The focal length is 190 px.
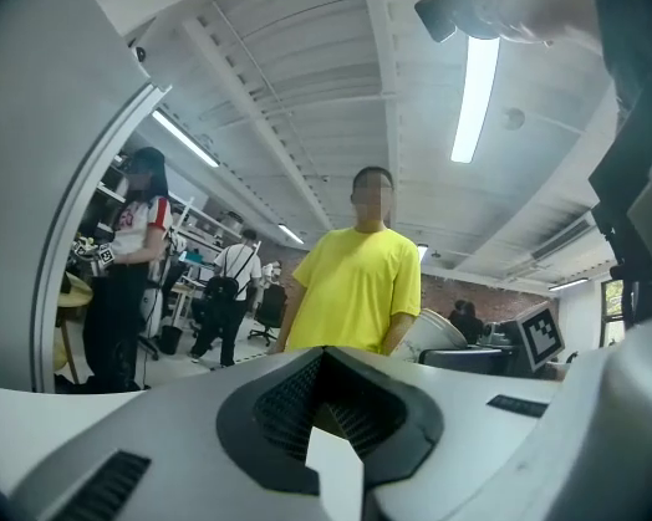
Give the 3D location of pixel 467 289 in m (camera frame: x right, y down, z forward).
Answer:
(3.561, 0.761, 4.120)

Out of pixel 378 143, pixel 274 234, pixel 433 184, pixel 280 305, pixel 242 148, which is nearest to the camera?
pixel 378 143

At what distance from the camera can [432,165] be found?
191.0cm

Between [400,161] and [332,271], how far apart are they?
1965 mm

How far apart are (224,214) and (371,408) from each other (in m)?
4.250

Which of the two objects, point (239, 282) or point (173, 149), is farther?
point (173, 149)

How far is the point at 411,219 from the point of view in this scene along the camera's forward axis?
10.498ft

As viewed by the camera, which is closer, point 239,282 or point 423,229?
point 239,282

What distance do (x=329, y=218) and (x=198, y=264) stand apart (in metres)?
2.818

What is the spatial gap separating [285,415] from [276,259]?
17.239ft

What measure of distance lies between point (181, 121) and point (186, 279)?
255.2 cm

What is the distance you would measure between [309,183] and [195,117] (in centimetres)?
207.3

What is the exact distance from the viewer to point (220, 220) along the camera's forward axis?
11.647ft

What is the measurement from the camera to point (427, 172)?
2.030 metres

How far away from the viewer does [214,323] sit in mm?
1844

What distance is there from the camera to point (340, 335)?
2.149 feet

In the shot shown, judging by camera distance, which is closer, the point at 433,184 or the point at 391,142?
the point at 391,142

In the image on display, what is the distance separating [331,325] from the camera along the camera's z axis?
67.7 centimetres

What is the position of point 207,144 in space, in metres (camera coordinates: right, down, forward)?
(-2.027, -1.948, 2.560)

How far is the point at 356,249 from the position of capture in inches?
30.61

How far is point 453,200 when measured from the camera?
233.9cm

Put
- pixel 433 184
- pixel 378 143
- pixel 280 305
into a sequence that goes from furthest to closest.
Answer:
pixel 280 305, pixel 433 184, pixel 378 143

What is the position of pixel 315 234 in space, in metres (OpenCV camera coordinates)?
(-0.286, -0.705, 5.031)
